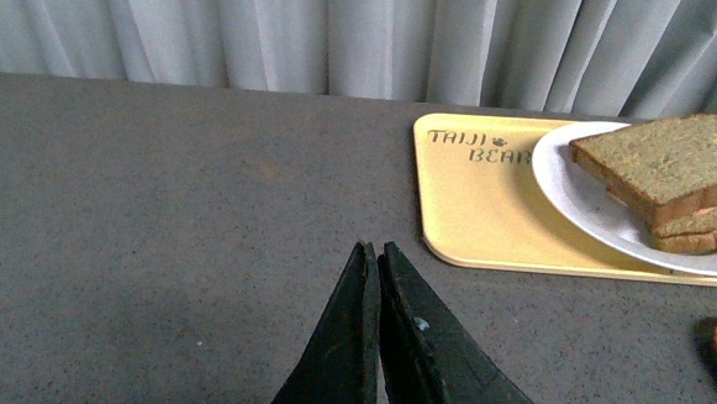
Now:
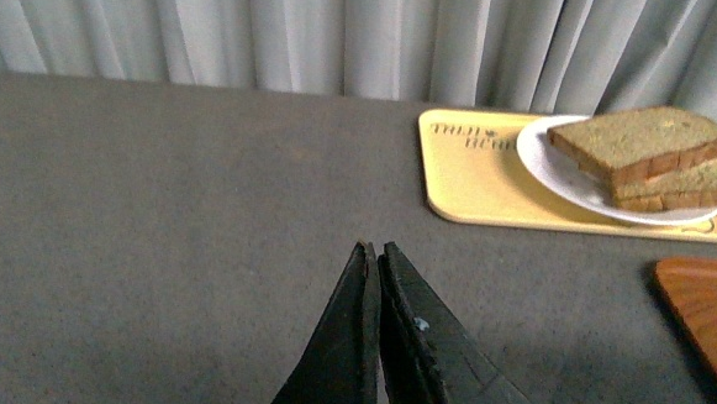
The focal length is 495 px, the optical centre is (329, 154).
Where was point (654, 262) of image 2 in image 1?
[710, 322]
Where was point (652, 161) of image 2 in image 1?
[706, 192]
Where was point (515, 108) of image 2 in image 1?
[527, 107]
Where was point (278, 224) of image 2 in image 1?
[238, 269]
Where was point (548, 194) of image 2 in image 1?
[571, 228]
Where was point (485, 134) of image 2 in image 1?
[493, 143]
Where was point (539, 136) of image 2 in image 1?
[559, 149]
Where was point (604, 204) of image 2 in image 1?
[641, 242]
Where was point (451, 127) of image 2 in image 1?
[452, 135]
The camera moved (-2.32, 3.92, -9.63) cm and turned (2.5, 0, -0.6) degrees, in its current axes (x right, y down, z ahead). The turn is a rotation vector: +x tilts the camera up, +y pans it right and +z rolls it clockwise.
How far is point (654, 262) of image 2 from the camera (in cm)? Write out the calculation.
In image 1: (710, 322)
Lens distortion: small
With the camera's turn undone = (710, 322) rotated by (-2.5, 0, 0.6) degrees = (714, 351)
Shift in y = 351 - 262 = 89 px
Pixels from centre = 351 - 154 = 197 px
Depth = (focal length * move down - pixels from centre * move ahead) / shift = (495 * 3.92 - 197 * (-9.63)) / 89 = (1940.4 - (-1897.11)) / 89 = 3837.51 / 89 = 43.1 cm
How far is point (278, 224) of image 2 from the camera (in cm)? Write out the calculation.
In image 1: (238, 269)
Lens distortion: small
With the camera's turn undone = (238, 269) rotated by (-2.5, 0, 0.6) degrees = (236, 291)
Shift in y = 291 - 224 = 67 px
Pixels from centre = 291 - 154 = 137 px
Depth = (focal length * move down - pixels from centre * move ahead) / shift = (495 * 3.92 - 137 * (-9.63)) / 67 = (1940.4 - (-1319.31)) / 67 = 3259.71 / 67 = 48.7 cm
